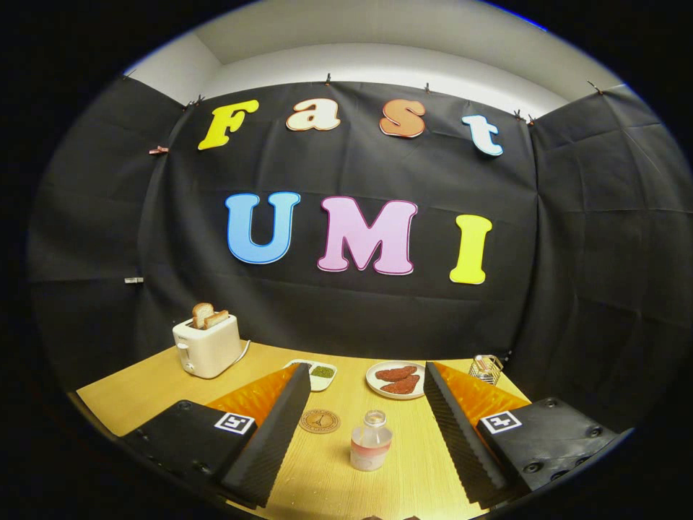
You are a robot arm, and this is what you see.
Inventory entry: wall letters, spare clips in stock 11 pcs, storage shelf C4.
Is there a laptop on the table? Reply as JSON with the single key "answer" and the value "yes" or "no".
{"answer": "no"}
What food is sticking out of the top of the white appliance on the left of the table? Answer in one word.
Bread
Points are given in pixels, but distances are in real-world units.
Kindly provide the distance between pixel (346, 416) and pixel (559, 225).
110.0 centimetres
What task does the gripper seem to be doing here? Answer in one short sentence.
It seems to be reaching for the small clear bottle on the table.
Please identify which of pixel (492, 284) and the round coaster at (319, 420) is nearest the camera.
The round coaster at (319, 420)
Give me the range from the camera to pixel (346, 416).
41.2 centimetres
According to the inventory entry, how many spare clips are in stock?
11 pcs
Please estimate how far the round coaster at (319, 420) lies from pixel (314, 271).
56.3 centimetres
